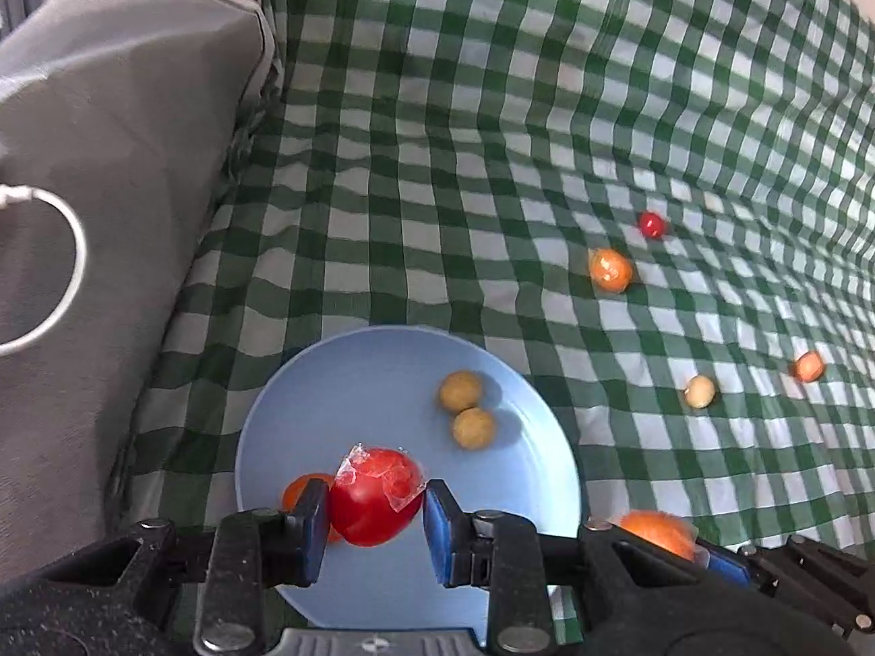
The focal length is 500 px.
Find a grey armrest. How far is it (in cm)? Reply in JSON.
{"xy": [77, 156], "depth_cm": 18.5}
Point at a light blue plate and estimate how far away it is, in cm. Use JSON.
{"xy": [367, 379], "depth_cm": 30.1}
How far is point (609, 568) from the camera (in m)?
0.077
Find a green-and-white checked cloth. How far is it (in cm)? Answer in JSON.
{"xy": [461, 143], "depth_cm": 48.1}
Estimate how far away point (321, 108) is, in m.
0.468
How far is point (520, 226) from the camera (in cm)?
42.6
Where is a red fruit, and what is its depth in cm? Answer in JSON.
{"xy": [375, 505], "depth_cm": 13.5}
